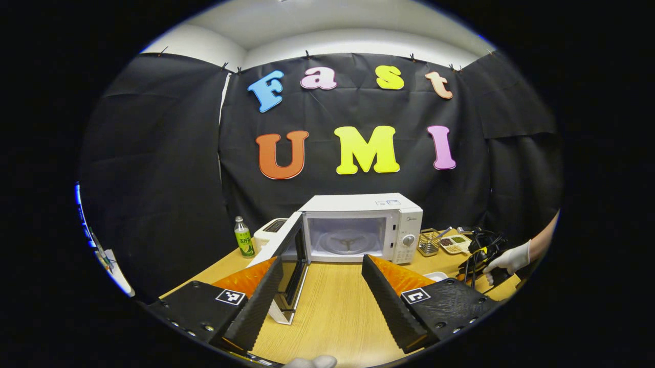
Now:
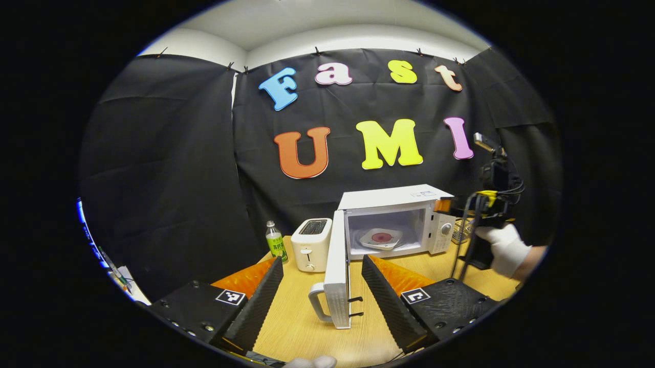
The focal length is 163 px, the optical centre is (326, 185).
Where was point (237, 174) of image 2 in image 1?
[219, 171]
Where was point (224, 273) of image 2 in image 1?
[203, 265]
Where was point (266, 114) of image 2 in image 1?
[252, 115]
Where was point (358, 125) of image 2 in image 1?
[336, 131]
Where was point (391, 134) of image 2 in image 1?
[369, 140]
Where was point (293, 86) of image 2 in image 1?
[280, 88]
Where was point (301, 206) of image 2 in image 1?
[275, 206]
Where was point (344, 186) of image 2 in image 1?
[317, 189]
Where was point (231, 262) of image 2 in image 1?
[207, 254]
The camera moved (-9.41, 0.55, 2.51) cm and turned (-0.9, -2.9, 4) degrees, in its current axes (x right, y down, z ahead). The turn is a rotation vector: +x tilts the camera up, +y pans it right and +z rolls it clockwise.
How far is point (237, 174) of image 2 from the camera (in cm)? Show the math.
In image 1: (219, 171)
Lens distortion: too large to triangulate
Depth by eye ≈ 78.2 cm
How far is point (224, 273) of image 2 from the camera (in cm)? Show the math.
In image 1: (203, 265)
Lens distortion: too large to triangulate
Depth by eye ≈ 63.2 cm
